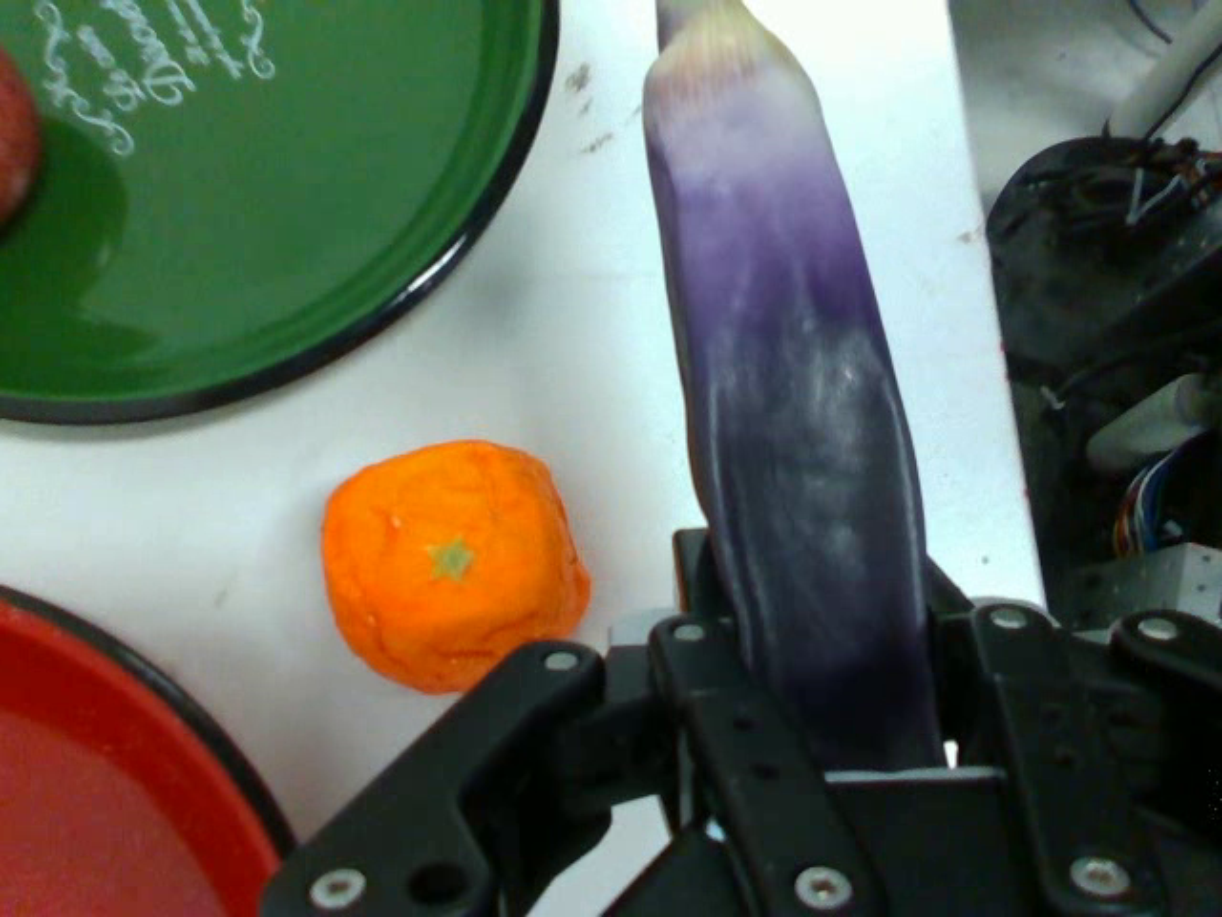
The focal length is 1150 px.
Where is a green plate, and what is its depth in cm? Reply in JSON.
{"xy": [287, 230], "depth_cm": 31.2}
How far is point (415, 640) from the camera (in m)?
0.248
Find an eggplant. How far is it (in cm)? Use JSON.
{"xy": [791, 480], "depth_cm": 16.0}
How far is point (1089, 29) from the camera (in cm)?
94.2
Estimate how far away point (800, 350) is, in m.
0.163
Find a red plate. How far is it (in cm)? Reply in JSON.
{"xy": [113, 784], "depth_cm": 28.0}
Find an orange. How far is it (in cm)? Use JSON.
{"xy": [453, 564], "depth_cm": 24.9}
